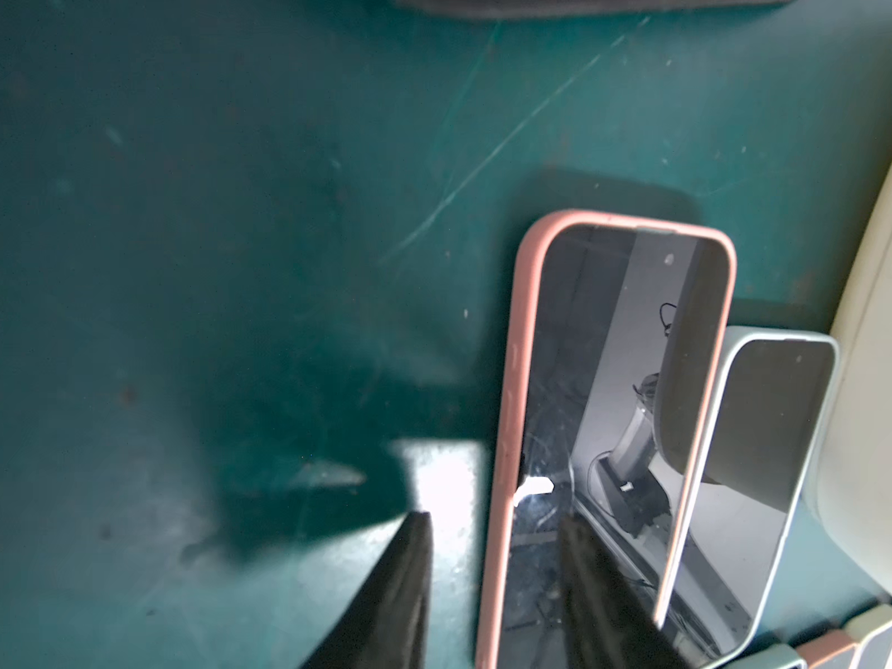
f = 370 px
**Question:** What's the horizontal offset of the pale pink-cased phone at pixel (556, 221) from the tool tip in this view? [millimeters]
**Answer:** 14mm to the right

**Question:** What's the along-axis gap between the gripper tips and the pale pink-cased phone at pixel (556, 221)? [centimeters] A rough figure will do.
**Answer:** 3cm

